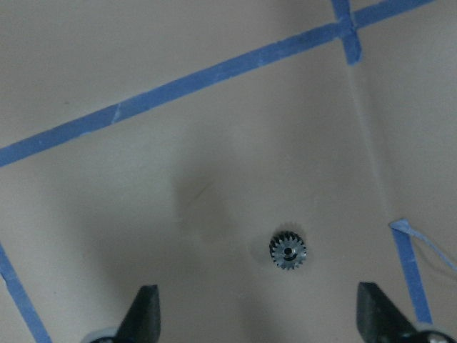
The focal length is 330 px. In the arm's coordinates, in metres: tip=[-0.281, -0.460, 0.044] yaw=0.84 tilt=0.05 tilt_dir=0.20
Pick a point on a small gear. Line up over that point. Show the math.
Small gear: pixel (288, 249)
Where the gripper would land: (247, 251)
Offset right in the image ≈ 0.026 m
Offset up in the image ≈ 0.001 m
Image right, in the arm's axes = (cos(yaw), sin(yaw)) = (cos(0.84), sin(0.84)) = (0.667, 0.745)
Image up, in the arm's axes = (-sin(yaw), cos(yaw)) = (-0.745, 0.667)
Move = offset right · image right + offset up · image up = 0.026 · (0.667, 0.745) + 0.001 · (-0.745, 0.667) = (0.017, 0.020) m
Goal = tip + move = (-0.281, -0.460) + (0.017, 0.020) = (-0.264, -0.440) m
Length of the move = √(0.017² + 0.020²) = 0.026 m
Lined up to begin with (within 0.02 m)? 0.026 ≥ 0.02, so no
